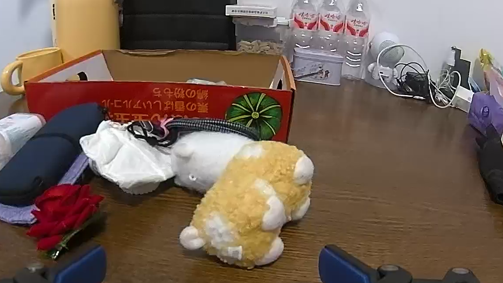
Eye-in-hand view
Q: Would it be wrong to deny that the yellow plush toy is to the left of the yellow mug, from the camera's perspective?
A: no
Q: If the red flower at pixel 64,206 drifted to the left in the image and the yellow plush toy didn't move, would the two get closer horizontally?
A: no
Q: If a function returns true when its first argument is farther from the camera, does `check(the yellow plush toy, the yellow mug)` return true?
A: no
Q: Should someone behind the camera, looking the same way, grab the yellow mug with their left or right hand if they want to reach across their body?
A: right
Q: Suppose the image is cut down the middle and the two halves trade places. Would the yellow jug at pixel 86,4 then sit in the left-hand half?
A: no
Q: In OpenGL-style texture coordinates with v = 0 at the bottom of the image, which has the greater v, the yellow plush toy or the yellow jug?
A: the yellow jug
